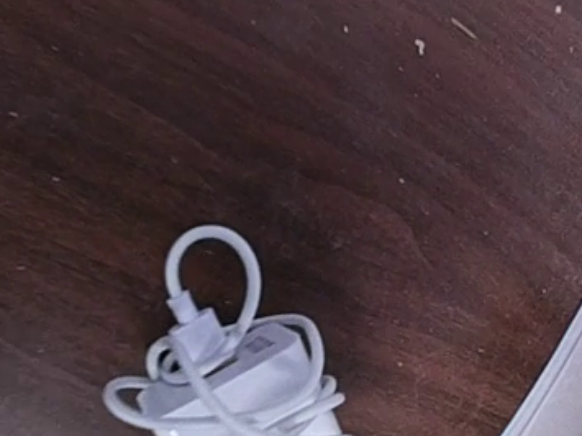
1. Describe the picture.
A white charger with its cable wrapped around it lies on a dark wood-grain surface scattered with small specks, with the edge of something pale at the lower right.
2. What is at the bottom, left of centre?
A white charger with a coiled cable
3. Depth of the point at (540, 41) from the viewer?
0.232 m
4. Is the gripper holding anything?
No, no gripper is visible and nothing is seen being held.
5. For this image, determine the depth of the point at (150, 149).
0.182 m
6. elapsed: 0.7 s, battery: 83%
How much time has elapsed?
0.7 seconds have elapsed.
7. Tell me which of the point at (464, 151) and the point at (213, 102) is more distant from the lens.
the point at (464, 151)
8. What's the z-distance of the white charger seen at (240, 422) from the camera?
0.144 m
